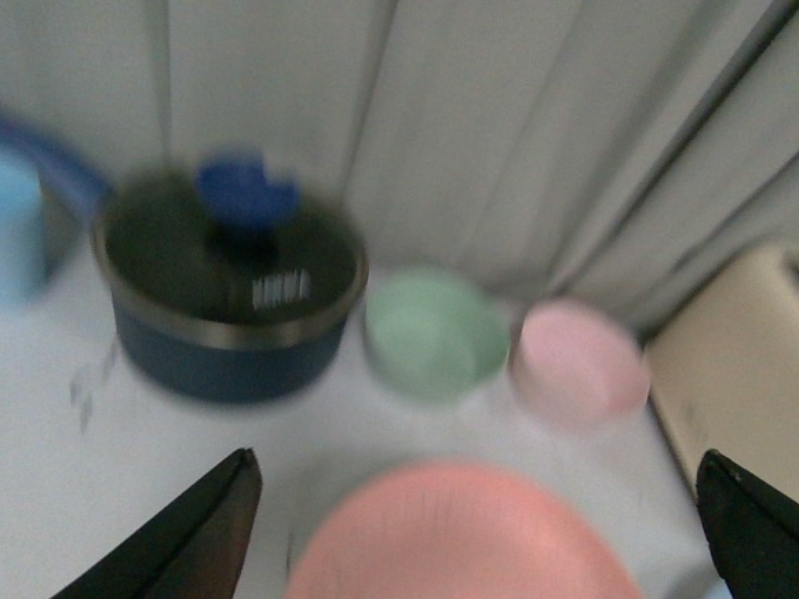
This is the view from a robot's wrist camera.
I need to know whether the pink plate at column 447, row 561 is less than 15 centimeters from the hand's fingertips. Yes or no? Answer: No.
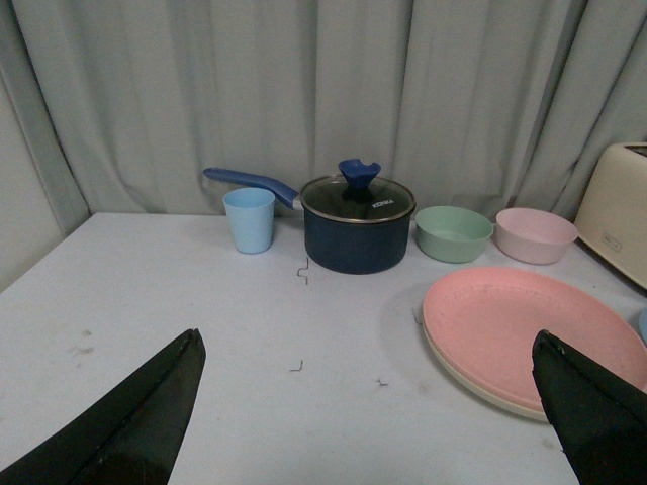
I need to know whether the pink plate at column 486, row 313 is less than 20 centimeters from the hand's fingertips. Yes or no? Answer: No.
